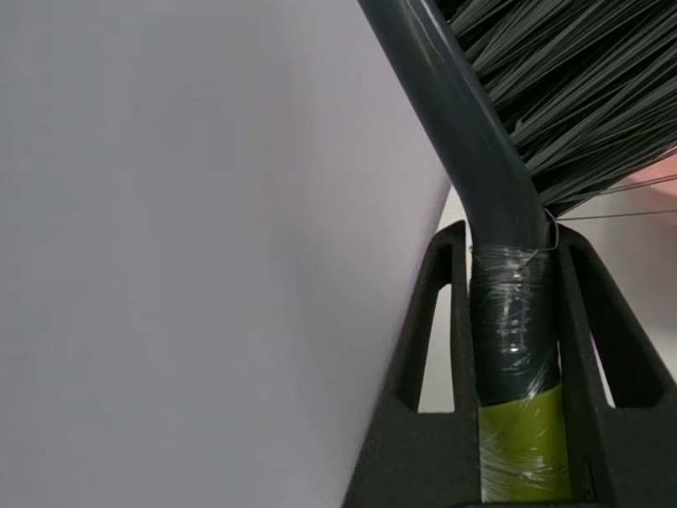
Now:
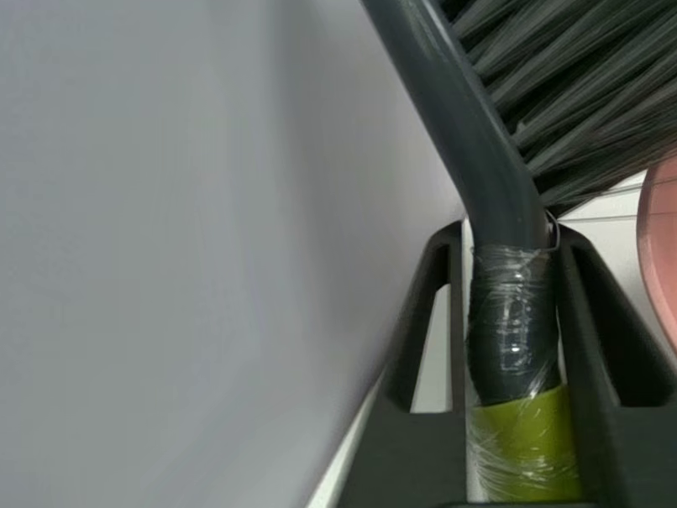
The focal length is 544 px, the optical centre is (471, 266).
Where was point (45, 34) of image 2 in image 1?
[283, 45]
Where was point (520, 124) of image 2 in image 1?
moved
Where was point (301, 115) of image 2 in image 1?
[379, 73]
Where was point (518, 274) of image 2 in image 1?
moved
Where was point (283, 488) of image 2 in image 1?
[397, 298]
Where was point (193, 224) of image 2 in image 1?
[343, 140]
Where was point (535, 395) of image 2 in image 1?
moved
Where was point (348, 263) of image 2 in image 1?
[411, 163]
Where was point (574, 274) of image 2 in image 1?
on the gripper
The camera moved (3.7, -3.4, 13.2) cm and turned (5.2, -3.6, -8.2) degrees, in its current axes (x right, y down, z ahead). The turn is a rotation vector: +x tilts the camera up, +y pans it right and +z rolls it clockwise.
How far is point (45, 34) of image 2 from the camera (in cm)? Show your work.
Match in image 1: (283, 45)
Lens distortion: small
Corrected for the turn = (283, 45) rotated by (-5.2, 3.6, 8.2) degrees = (354, 83)
Shift in x = 354 − 45 = 309 px
Pixels from centre = 354 − 471 = -117 px
Depth = (focal length × move right − pixels from centre × move ahead) ÷ shift = (544 × 3.7 − (-117) × 13.2) ÷ 309 = (2012.8 − (-1544.4)) ÷ 309 = 3557.2 ÷ 309 = 11.5 cm
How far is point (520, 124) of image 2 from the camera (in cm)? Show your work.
Match in image 1: it moved, so can't triangulate
Estimated depth ≈ 11.0 cm
